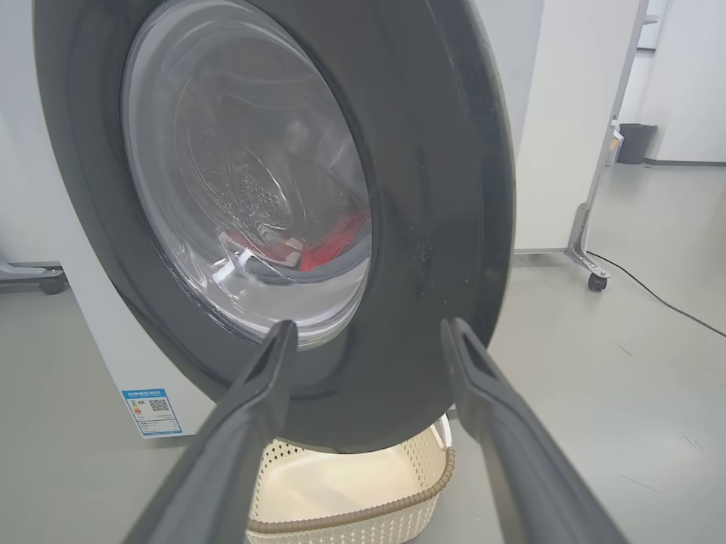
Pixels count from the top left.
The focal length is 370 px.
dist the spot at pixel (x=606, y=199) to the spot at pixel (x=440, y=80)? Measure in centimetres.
about 208.5cm
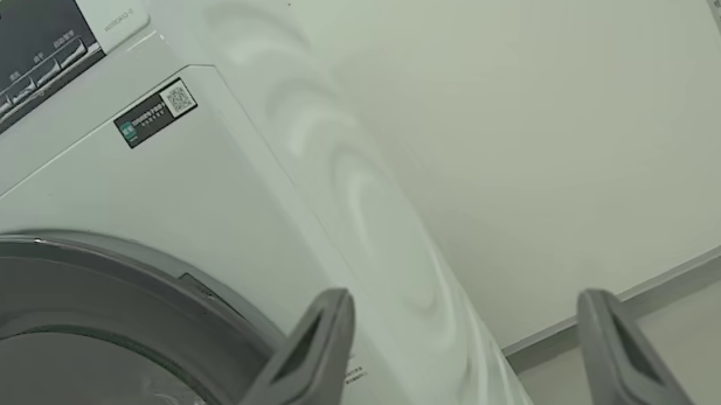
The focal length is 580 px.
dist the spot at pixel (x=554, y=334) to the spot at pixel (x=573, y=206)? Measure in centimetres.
about 30.5cm
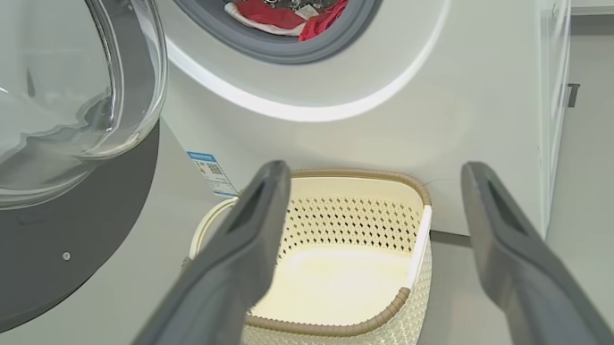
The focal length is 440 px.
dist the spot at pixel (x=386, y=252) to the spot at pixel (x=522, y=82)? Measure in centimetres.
about 30.0cm
